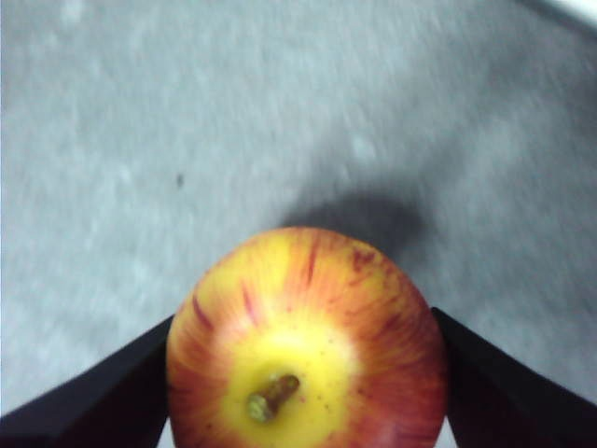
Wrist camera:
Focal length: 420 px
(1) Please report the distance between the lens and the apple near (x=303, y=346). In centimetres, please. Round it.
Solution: Around 8 cm
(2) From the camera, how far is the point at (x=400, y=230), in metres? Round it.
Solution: Around 0.15 m
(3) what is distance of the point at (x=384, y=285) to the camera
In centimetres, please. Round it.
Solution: Around 9 cm
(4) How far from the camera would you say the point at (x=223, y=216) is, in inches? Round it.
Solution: Around 6 in
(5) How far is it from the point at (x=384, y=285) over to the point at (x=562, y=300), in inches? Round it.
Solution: Around 4 in
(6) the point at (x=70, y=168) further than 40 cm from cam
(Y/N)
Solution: N
